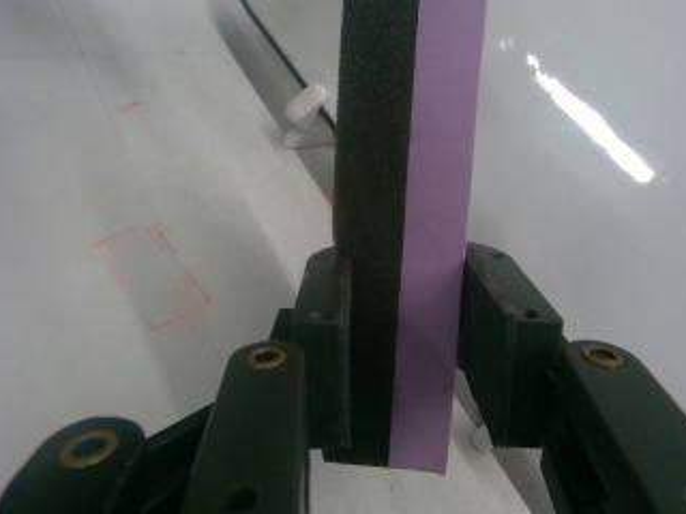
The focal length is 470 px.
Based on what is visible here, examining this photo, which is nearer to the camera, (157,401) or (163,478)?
(163,478)

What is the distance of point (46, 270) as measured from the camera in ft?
0.555

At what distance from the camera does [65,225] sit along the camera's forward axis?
0.181 meters

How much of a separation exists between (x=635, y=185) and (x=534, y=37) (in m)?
0.076

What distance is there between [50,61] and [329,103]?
0.135 meters

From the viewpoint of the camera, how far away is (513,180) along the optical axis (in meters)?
0.184

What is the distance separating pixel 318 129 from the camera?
9.59 inches

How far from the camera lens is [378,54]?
0.289 feet

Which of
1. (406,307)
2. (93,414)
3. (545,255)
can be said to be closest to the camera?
(406,307)

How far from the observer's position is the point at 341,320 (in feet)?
0.244

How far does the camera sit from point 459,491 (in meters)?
0.170

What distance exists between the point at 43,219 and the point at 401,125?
154 mm

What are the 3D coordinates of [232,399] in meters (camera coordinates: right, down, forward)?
(-0.014, 0.019, 0.062)

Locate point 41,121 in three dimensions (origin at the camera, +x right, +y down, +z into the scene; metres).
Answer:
(-0.130, -0.059, 0.206)

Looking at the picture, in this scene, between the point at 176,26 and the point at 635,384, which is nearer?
the point at 635,384

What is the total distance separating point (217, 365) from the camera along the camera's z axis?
16.9 cm

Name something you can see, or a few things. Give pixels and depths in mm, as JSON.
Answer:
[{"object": "eraser", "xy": [408, 161], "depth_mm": 91}]

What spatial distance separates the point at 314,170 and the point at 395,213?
156 mm
